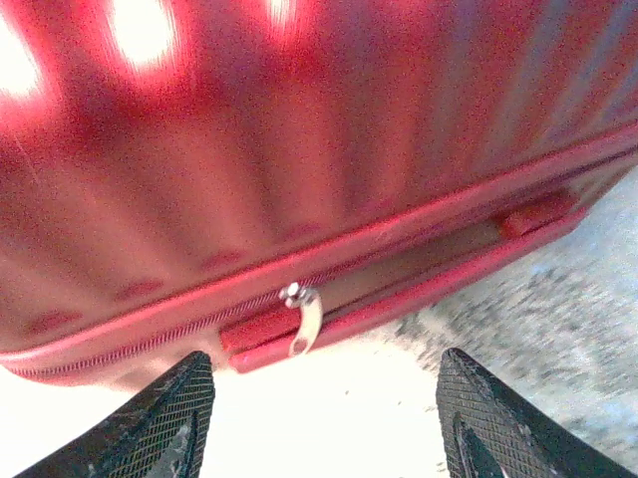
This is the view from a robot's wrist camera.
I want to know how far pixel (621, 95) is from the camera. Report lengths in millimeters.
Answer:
~168 millimetres
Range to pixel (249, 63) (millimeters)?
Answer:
~94 millimetres
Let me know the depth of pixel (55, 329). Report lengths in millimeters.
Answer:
~135 millimetres
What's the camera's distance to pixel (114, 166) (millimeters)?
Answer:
~97 millimetres
